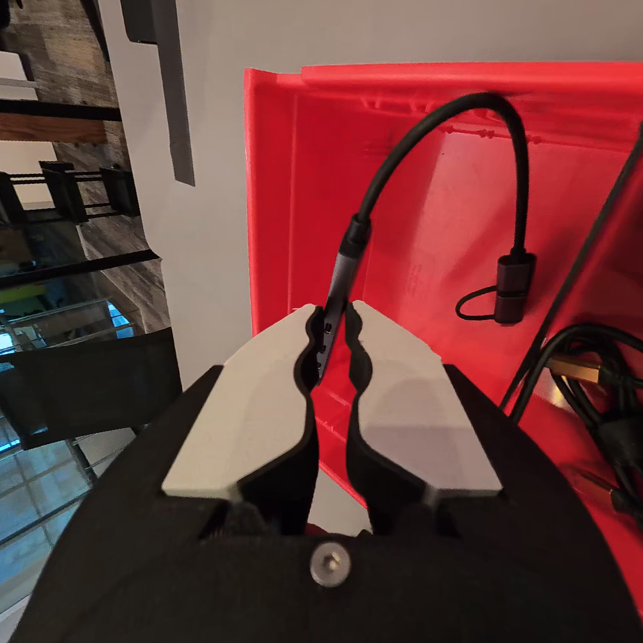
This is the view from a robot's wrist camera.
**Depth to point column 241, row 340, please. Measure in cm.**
It's about 46.9 centimetres away.

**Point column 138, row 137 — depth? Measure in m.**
0.465 metres, roughly.

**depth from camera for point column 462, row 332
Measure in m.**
Around 0.223 metres.

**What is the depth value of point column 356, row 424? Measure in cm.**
It's about 7.4 centimetres away.

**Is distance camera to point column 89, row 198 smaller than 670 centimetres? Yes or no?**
yes

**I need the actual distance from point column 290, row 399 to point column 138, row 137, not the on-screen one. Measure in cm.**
Close to 52.2 centimetres.

